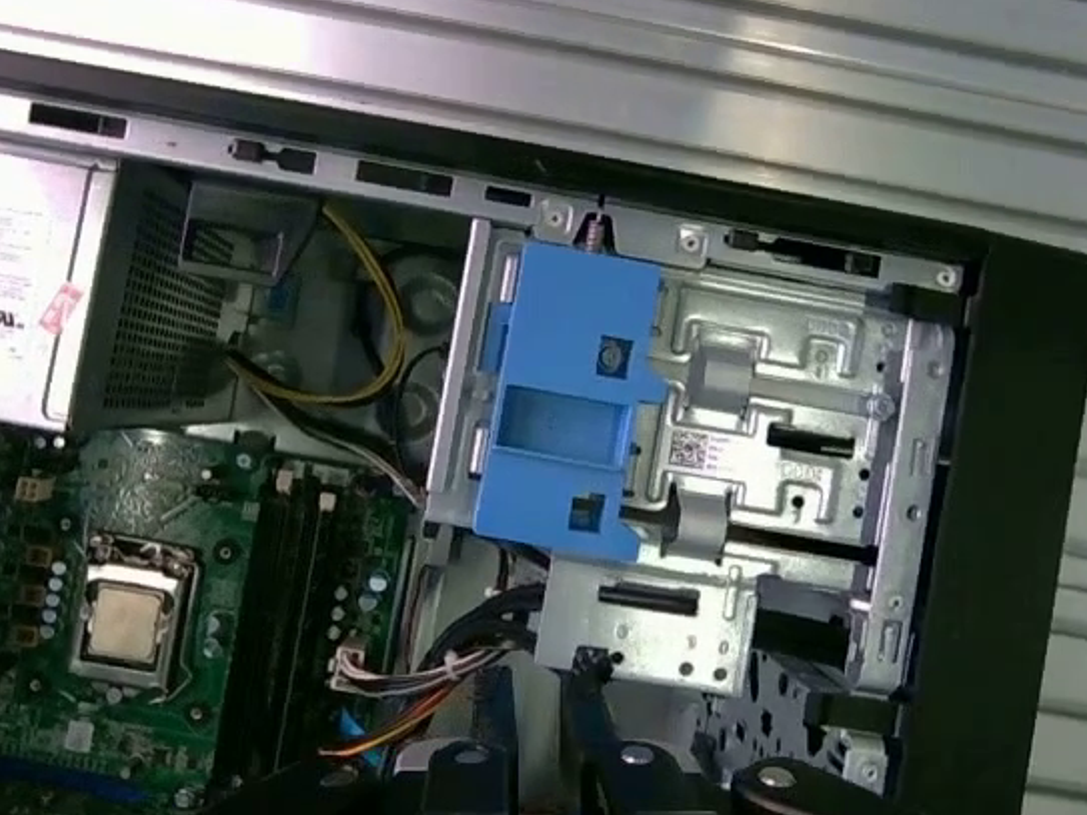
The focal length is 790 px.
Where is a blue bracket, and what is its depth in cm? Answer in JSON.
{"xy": [565, 343], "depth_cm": 21.6}
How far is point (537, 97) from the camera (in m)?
0.391
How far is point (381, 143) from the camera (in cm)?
21.5
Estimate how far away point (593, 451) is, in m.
0.221
